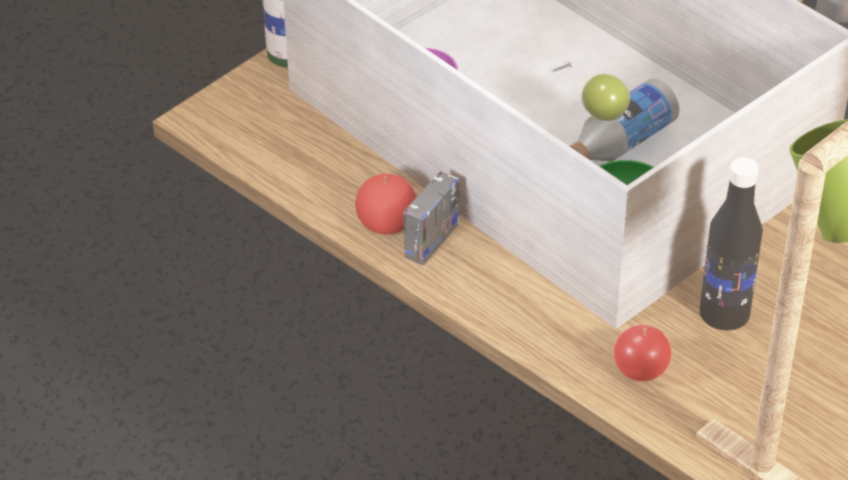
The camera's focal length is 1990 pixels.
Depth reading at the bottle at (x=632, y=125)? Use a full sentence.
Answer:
In camera coordinates, the bottle at (x=632, y=125) has a depth of 2.51 m.
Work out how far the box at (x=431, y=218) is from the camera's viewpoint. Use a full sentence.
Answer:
The box at (x=431, y=218) has a depth from the camera of 2.38 m.
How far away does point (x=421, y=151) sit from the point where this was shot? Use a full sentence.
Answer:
In camera coordinates, point (x=421, y=151) has a depth of 2.48 m.
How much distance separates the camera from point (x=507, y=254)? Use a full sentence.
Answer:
The z-distance from the camera to point (x=507, y=254) is 2.43 m.
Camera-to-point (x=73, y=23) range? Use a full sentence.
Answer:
The camera is separated from point (x=73, y=23) by 3.81 m.
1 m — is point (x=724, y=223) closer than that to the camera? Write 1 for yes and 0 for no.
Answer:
0
